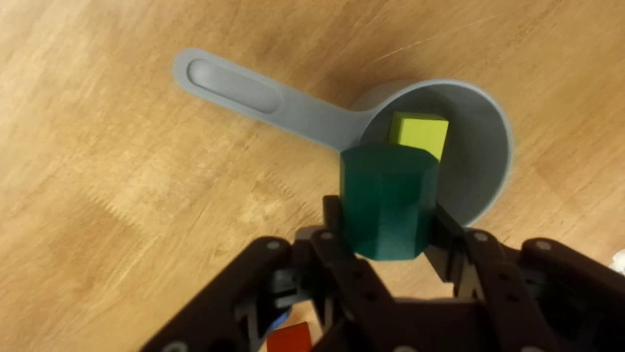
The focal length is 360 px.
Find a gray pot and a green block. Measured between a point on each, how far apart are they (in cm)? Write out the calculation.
Gray pot: at (505, 142), depth ≈ 17.9 cm
Green block: at (389, 203), depth ≈ 13.3 cm
Difference across the image ≈ 7.3 cm
Depth difference = 17.9 − 13.3 = 4.6 cm
Total distance = √(difference across the image² + depth difference²) = √(7.3² + 4.6²) = 8.6 cm
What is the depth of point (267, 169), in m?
0.228
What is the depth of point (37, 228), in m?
0.219
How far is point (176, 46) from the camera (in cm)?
19.6
